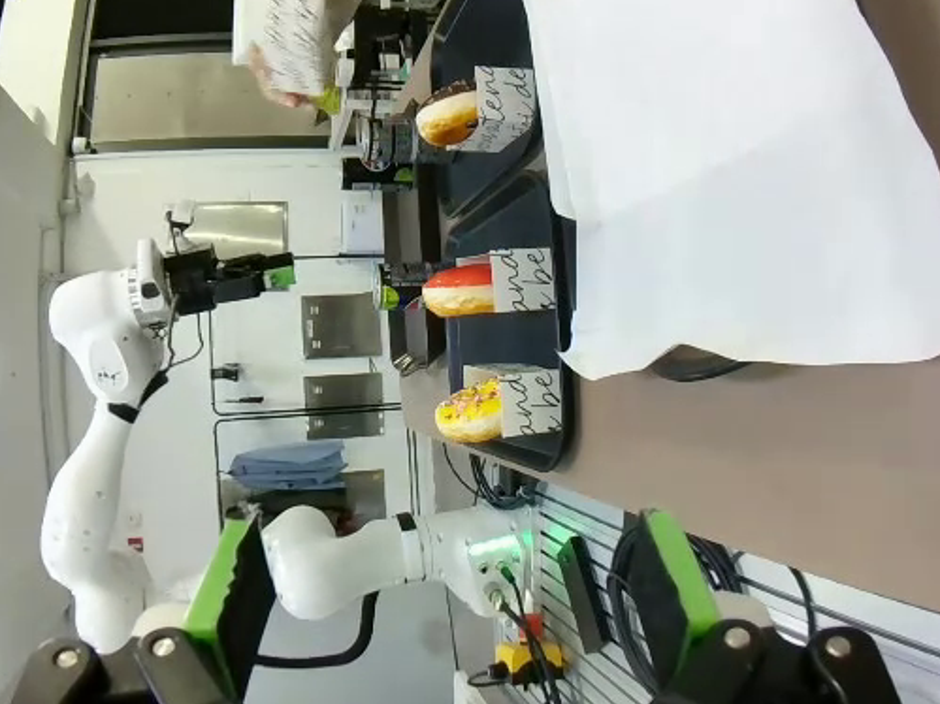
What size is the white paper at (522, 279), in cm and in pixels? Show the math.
True span ≈ 5.2 cm
Edge pixels: (522, 249), (522, 311)
Span in pixels = 311 - 249 = 62 px
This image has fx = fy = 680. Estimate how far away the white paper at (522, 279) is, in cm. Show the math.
Distance from the camera = focal length × true span / span in pixels = 680 × 5.2 / 62 = 57.0 cm
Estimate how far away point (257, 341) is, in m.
3.753
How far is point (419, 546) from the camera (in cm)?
107.0
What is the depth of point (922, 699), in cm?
31.9
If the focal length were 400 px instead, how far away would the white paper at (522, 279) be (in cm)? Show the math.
Distance from the camera = focal length × true span / span in pixels = 400 × 5.2 / 62 = 33.5 cm
